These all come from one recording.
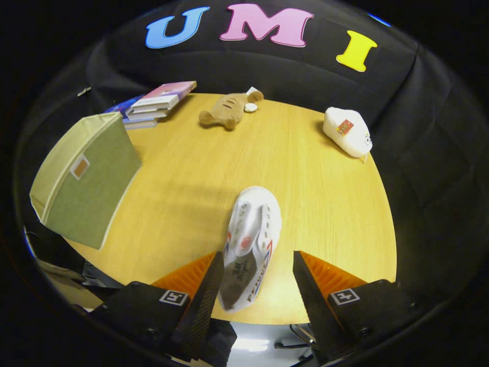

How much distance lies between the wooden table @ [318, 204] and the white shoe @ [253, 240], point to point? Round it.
18cm
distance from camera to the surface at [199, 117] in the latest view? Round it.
43cm
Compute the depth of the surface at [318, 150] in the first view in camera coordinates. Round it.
43cm
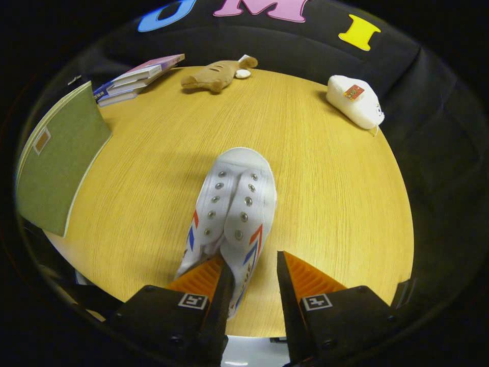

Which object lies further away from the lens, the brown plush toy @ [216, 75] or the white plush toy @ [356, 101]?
The brown plush toy
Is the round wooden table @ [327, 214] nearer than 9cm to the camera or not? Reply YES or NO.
NO
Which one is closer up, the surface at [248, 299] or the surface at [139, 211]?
The surface at [248, 299]
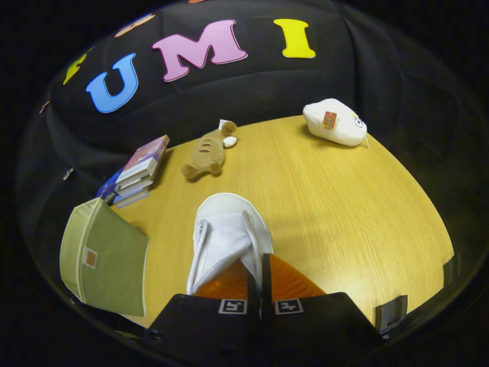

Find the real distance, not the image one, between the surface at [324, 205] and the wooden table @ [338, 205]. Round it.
3cm
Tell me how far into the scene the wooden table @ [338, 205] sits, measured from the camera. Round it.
27cm
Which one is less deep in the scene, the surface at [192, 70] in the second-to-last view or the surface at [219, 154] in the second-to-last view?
The surface at [219, 154] in the second-to-last view
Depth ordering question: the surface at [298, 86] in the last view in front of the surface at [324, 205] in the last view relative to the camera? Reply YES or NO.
NO
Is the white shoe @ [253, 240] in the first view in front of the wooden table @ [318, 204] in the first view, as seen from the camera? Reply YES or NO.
YES
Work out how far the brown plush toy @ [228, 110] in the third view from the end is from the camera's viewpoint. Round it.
44cm
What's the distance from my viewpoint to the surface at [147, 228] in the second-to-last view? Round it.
18cm
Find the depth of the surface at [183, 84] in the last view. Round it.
54cm
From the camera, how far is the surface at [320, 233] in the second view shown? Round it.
19cm
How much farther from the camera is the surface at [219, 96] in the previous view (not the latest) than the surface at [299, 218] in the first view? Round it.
5cm
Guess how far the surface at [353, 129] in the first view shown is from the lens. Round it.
36cm
